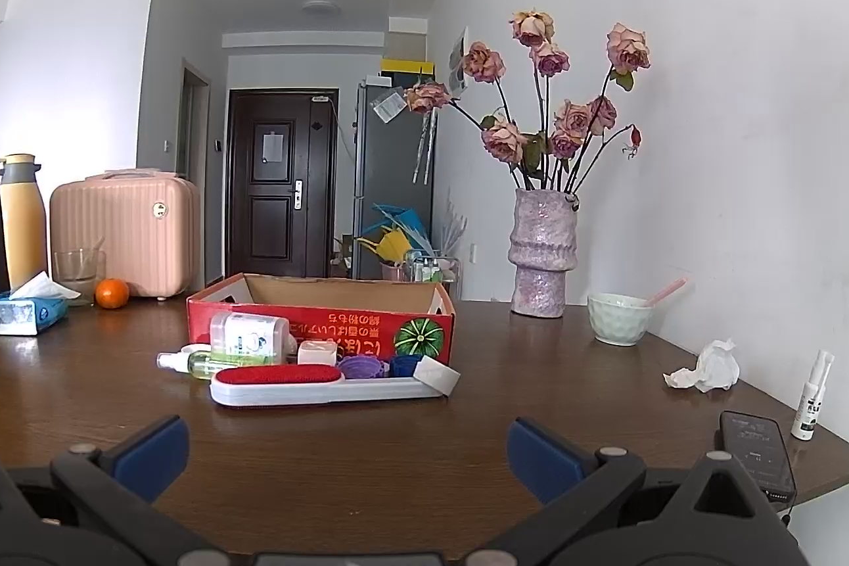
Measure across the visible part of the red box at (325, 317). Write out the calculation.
Physical span: about 32.7 cm
Opposite edges: (187, 310), (453, 324)
Span in the image = sqrt((453 - 187)^2 + (324 - 310)^2) = 266 px
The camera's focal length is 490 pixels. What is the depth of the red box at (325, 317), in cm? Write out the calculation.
Depth = focal length * physical span / span in the image = 490 * 32.7 / 266 = 60.2 cm
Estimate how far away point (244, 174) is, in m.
5.047
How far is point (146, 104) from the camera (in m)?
2.890
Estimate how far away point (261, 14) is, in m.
3.898
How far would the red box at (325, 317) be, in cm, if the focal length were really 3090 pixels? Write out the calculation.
Depth = focal length * physical span / span in the image = 3090 * 32.7 / 266 = 379.9 cm
